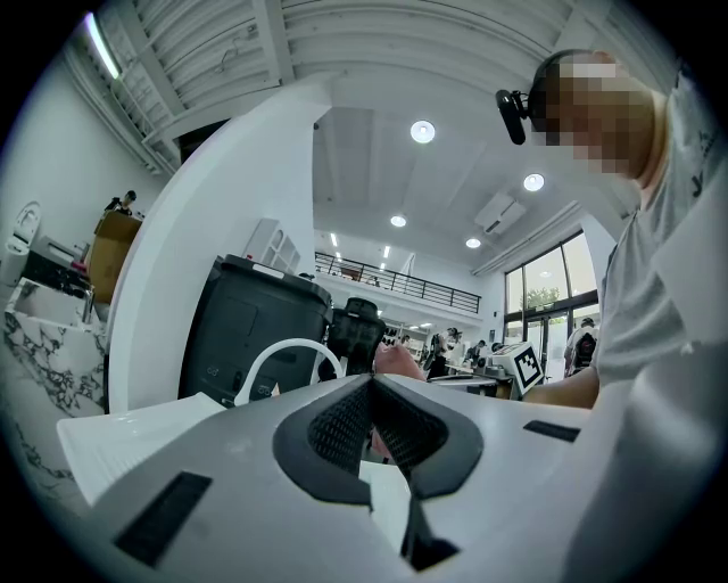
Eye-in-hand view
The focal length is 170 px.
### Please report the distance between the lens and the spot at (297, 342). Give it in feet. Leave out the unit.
1.1

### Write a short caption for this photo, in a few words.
Fisheye gripper view of a busy indoor workspace

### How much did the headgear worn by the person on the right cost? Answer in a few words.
Can't tell from the photo.

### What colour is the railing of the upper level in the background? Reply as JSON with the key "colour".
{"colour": "black"}

